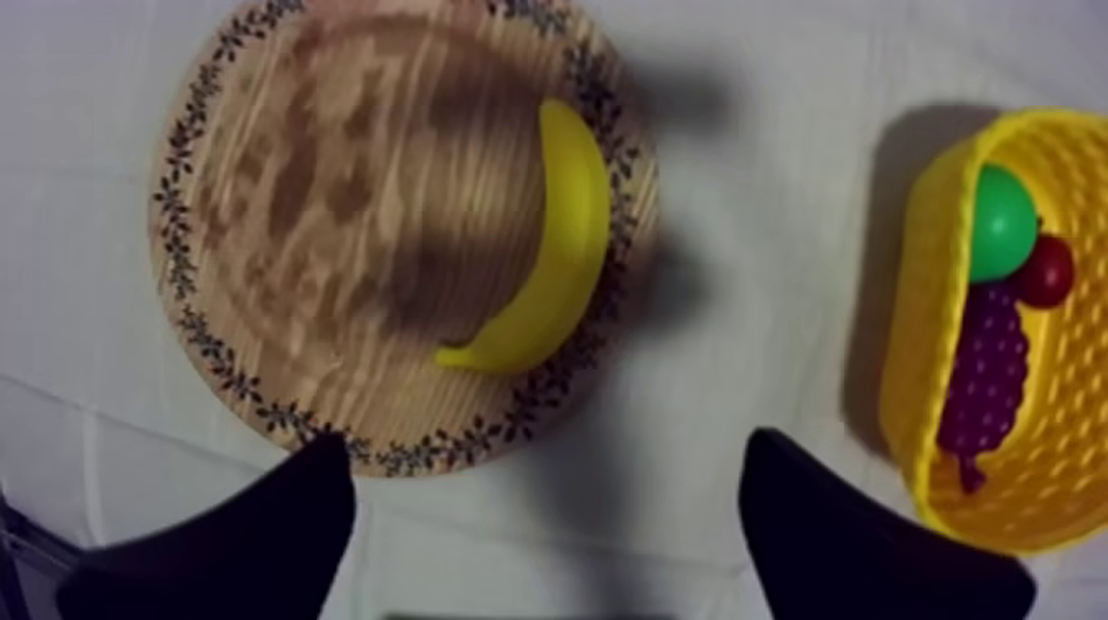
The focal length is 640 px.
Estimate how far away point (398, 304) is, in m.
0.342
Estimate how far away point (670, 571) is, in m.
0.362
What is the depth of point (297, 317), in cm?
34.6
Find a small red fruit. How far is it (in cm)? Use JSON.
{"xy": [1044, 276], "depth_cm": 29.1}
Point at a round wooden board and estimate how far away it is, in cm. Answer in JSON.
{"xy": [348, 190], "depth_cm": 33.5}
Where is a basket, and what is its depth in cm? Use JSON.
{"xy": [1036, 508], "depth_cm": 28.3}
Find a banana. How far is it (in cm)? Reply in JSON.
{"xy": [533, 325], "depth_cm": 30.2}
